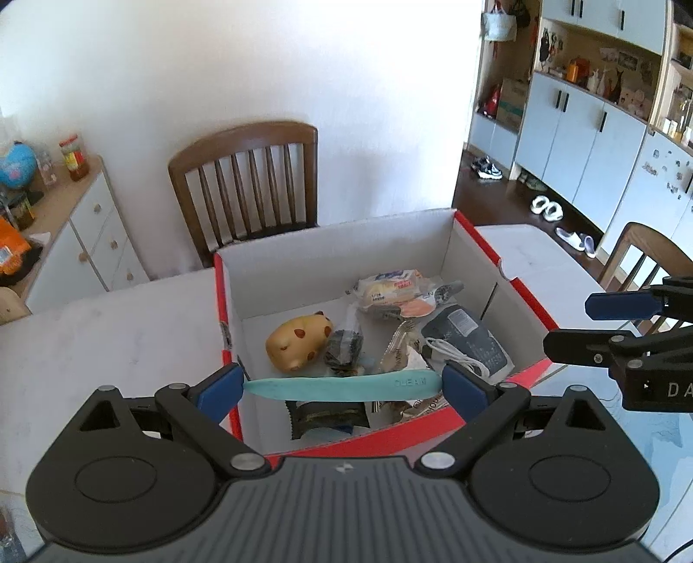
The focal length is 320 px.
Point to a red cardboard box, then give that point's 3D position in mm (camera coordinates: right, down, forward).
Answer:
(476,238), at (147, -55, 334)

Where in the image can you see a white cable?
(451, 351)

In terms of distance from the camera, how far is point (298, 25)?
685mm

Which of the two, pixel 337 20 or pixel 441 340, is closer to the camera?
pixel 441 340

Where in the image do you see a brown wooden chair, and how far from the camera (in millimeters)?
(251, 182), 955 millimeters

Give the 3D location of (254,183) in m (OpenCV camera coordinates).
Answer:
(-0.279, -0.329, 0.954)

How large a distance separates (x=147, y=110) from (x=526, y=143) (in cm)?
244.3

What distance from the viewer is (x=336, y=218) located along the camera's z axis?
1214 millimetres

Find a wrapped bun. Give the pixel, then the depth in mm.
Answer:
(391, 288), 337 mm

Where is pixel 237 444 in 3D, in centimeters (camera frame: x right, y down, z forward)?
(-2.4, 3.6, 6.5)

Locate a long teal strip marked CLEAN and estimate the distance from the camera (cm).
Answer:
(346, 386), 14.0 cm

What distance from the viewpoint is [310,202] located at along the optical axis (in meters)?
1.049

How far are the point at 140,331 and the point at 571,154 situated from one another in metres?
2.415

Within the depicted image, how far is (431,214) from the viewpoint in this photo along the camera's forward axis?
1.160 feet

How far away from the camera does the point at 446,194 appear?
129.1 cm

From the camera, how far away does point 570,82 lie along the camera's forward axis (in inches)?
56.48

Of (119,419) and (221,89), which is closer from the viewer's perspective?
(119,419)

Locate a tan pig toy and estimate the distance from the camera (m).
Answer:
(299,342), 0.306 m

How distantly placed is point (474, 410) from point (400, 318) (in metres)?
0.215

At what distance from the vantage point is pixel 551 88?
62.11 inches

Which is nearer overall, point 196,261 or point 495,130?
point 196,261

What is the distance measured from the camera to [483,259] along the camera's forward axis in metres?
0.327

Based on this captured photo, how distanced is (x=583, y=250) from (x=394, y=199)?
4.851 ft
